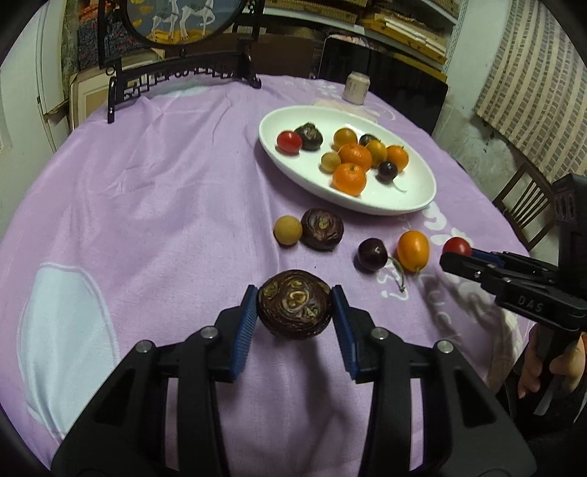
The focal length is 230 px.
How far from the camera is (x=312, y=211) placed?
7.98 inches

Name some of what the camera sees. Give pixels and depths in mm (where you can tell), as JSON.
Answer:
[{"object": "dark brown water chestnut", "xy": [294, 302]}, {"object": "lilac cloth", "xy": [154, 191], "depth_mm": 202}, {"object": "dark cherry", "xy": [372, 254], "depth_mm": 182}, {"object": "orange kumquat", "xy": [413, 250], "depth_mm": 184}]

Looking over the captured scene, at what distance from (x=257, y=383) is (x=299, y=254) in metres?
0.110

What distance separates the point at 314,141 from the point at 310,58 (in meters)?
1.096

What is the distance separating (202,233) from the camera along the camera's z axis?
0.182m

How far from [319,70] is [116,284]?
1286mm

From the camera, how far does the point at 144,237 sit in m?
0.166

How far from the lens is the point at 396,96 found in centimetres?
113.4

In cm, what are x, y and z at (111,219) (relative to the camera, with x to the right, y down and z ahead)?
(-18.0, -1.3, 17.0)

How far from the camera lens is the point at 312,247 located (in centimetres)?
20.0

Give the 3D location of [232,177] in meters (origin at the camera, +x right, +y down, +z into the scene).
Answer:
(-0.067, -0.061, 0.236)

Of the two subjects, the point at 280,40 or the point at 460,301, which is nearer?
the point at 460,301

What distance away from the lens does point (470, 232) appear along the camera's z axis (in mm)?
263

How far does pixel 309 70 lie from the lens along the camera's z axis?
1027 mm

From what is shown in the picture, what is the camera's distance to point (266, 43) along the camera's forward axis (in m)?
0.873

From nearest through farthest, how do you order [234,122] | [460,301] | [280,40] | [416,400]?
[416,400] → [460,301] → [234,122] → [280,40]

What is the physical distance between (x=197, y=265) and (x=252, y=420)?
11.8 cm

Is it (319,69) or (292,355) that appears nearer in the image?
(292,355)
